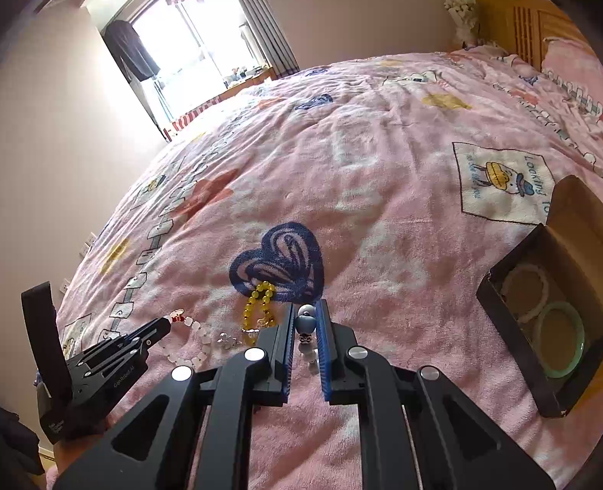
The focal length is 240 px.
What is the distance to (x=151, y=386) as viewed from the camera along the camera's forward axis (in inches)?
8.50

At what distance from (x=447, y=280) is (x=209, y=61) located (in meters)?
2.968

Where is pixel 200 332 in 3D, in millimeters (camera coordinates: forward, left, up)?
(252, 122, -105)

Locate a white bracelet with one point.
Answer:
(530, 291)

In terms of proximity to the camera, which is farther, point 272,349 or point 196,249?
point 196,249

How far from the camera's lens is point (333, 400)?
0.064 meters

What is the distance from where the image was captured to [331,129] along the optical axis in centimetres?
44.4

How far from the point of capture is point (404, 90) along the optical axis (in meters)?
0.486

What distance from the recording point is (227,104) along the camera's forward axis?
3.463 ft

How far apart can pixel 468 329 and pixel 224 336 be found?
0.246 metres

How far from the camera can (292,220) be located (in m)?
0.304

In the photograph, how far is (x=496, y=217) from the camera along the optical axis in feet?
0.653

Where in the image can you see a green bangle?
[561,339]

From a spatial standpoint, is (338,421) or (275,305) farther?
(275,305)

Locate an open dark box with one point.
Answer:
[492, 299]

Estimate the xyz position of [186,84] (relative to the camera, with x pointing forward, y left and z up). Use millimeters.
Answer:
(2105, 1385, 1940)

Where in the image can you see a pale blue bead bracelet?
(305, 326)

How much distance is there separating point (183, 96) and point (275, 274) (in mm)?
3051

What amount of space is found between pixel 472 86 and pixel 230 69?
7.305 feet

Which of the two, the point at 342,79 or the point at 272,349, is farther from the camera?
the point at 342,79

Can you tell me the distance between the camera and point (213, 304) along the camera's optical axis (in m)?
0.270
